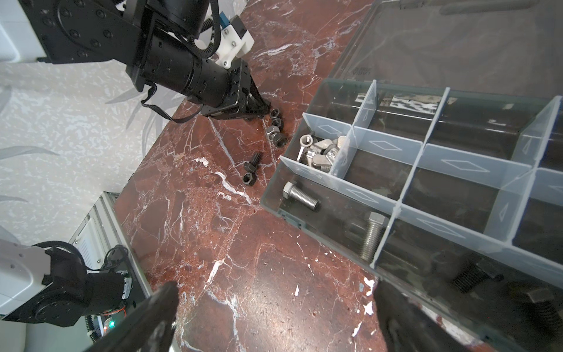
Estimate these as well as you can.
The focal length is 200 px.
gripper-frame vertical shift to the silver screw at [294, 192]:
down 0.057 m
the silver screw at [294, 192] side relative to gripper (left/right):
right
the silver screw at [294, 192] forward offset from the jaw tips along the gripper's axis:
0.179 m
